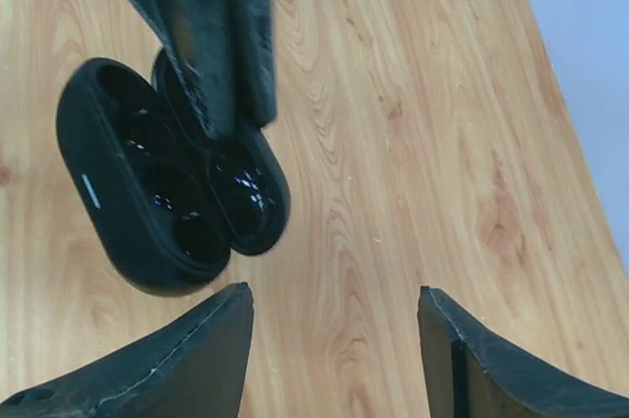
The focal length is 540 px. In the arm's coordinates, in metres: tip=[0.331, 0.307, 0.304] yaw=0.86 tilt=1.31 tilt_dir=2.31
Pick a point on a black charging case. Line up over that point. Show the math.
Black charging case: pixel (184, 193)
Going straight down, the gripper lands at: (200, 400)
Offset right in the image ≈ -0.045 m
Offset up in the image ≈ 0.021 m
Image right, in the arm's axes = (cos(yaw), sin(yaw)) = (cos(0.86), sin(0.86)) = (0.652, 0.758)
Image up, in the arm's axes = (-sin(yaw), cos(yaw)) = (-0.758, 0.652)
Move = offset right × image right + offset up × image up = -0.045 × (0.652, 0.758) + 0.021 × (-0.758, 0.652) = (-0.045, -0.020) m
Target = tip + move = (0.331, 0.307) + (-0.045, -0.020) = (0.286, 0.287) m
Distance to move = √((-0.045)² + (-0.020)²) = 0.049 m
Already lined up (within 0.02 m)? 0.049 ≥ 0.02, so no
